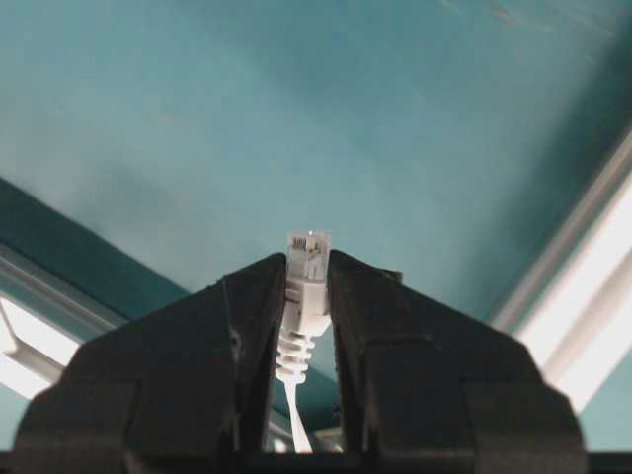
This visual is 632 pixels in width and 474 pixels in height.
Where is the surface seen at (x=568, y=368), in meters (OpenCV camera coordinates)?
(0.078, 0.038, 0.196)

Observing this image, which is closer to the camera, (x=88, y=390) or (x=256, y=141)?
(x=88, y=390)

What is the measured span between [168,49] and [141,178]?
4.5 cm

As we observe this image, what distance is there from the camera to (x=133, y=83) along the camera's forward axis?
22.0 centimetres

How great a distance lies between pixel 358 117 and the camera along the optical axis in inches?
8.45

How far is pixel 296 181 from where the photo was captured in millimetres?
221

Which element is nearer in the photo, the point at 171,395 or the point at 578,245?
the point at 171,395

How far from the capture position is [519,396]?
0.076 m

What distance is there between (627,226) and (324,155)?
3.80 inches

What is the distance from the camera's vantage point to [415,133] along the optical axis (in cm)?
21.4

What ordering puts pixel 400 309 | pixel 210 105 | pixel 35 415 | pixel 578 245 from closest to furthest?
pixel 35 415 → pixel 400 309 → pixel 578 245 → pixel 210 105

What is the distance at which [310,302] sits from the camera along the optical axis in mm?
158

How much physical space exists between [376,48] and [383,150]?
0.033 meters

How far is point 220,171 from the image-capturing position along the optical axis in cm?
22.3

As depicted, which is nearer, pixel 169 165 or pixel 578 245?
pixel 578 245

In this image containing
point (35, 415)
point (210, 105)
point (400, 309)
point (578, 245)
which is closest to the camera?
point (35, 415)

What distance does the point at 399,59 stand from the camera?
21.0 centimetres

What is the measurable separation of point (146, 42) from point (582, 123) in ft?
0.481

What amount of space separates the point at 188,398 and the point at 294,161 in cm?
15.3

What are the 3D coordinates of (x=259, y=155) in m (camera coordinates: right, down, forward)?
(-0.018, -0.031, 0.221)

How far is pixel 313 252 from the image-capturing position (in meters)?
0.159

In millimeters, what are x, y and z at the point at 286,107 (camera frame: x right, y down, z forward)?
(-8, -47, 216)

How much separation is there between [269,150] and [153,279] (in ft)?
0.210
